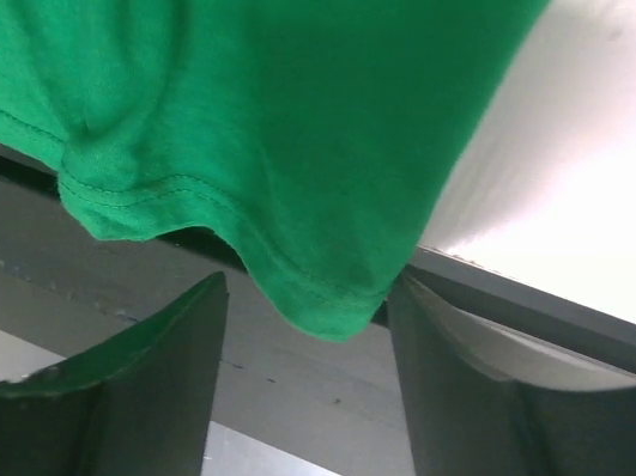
Tell me the distance from the viewpoint to pixel (173, 44). [meters] Round it.

It's 0.11 m away.

Which has the larger depth value, pixel (167, 246) or pixel (114, 1)?

Looks like pixel (167, 246).

So how far away from us is pixel (574, 262) in this picture in meters? Round it.

Around 0.13 m.

distance camera pixel (573, 116)
[meters] Round it.

I'd say 0.10 m.

